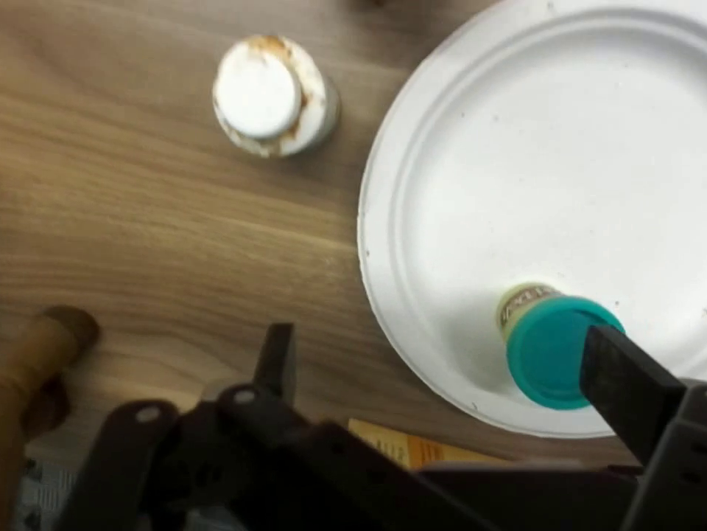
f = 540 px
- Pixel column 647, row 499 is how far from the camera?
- 7.8 cm
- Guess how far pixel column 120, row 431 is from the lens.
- 10.1 cm
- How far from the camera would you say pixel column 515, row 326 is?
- 24.2 cm
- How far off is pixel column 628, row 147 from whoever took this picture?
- 26.7 cm
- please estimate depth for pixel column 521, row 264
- 28.4 cm
